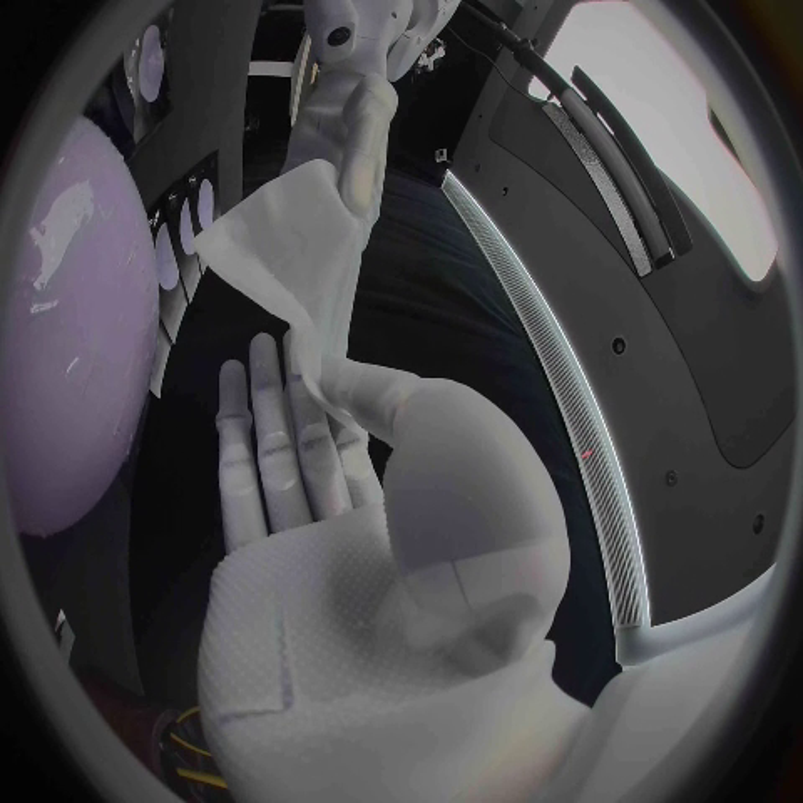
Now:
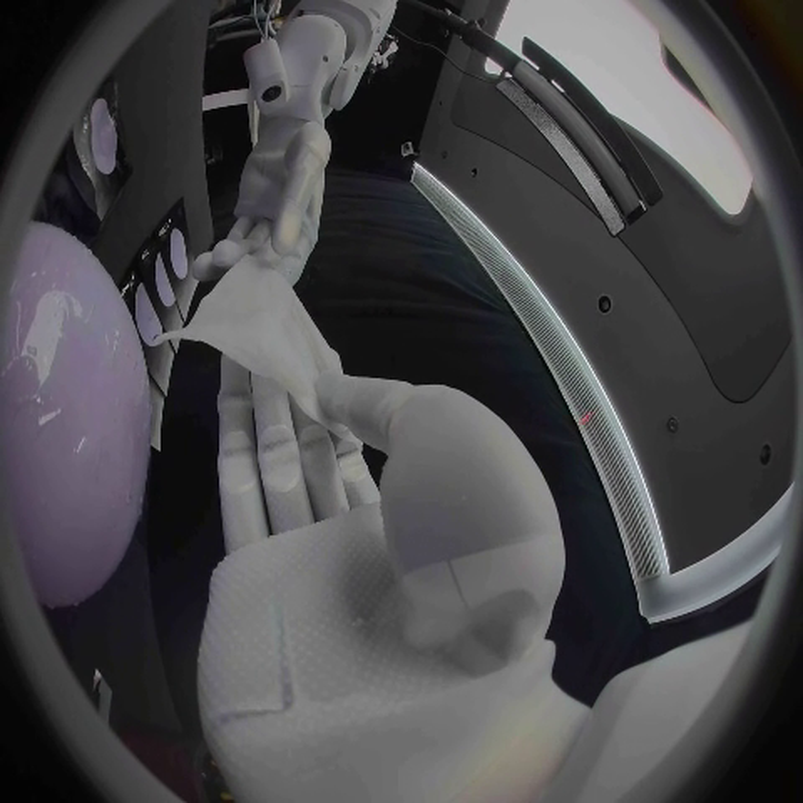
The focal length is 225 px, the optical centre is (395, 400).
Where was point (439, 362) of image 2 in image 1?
[449, 370]
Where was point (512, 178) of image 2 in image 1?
[542, 203]
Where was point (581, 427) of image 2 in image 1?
[580, 463]
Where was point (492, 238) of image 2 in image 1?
[515, 259]
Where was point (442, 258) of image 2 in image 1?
[463, 269]
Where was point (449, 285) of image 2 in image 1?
[467, 297]
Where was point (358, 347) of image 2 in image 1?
[371, 339]
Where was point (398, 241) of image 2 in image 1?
[422, 244]
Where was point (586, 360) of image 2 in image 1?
[593, 398]
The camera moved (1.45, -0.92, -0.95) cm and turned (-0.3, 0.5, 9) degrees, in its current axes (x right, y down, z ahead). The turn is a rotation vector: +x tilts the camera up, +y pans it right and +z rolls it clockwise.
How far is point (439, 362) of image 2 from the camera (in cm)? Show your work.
Match in image 1: (449, 370)
Lens distortion: small
Corrected for the turn = (449, 370) rotated by (0.3, -0.5, -9) degrees = (442, 361)
Disparity in x = 442 - 439 = 3 px, too small to triangulate
Depth by eye ≈ 94.8 cm
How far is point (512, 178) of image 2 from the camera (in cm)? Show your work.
Match in image 1: (542, 203)
Lens distortion: too large to triangulate
Depth by eye ≈ 141.2 cm
